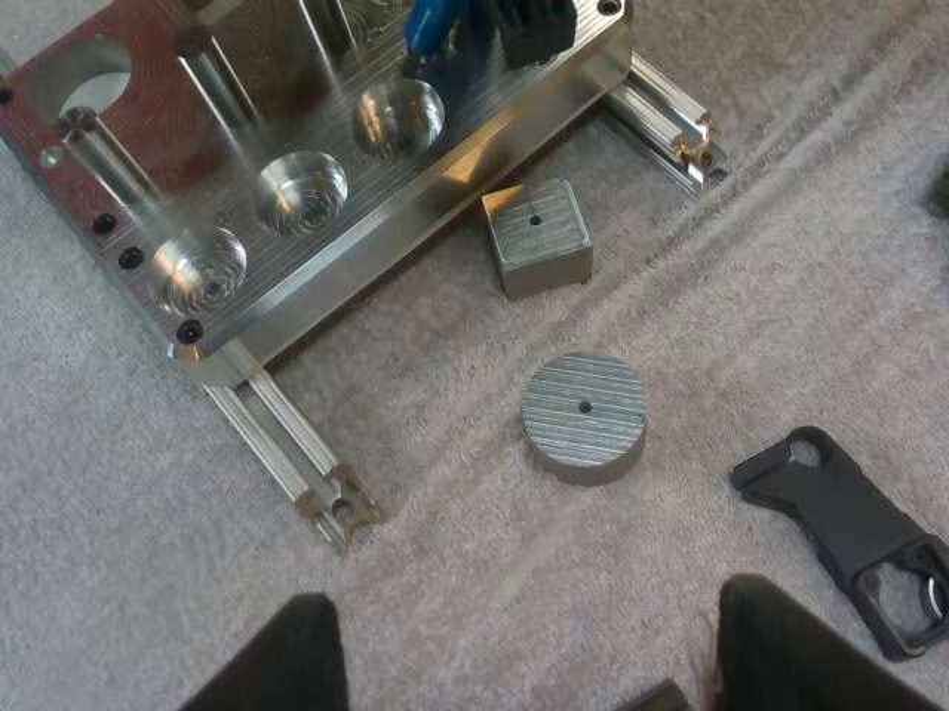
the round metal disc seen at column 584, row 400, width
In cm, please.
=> 4.8 cm
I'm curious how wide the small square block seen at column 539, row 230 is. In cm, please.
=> 3.9 cm
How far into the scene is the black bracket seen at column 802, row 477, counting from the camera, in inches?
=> 13.8 in
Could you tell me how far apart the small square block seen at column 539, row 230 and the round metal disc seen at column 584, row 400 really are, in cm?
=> 8.1 cm
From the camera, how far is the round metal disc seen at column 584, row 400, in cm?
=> 35.7 cm
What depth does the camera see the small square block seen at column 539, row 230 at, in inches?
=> 15.3 in
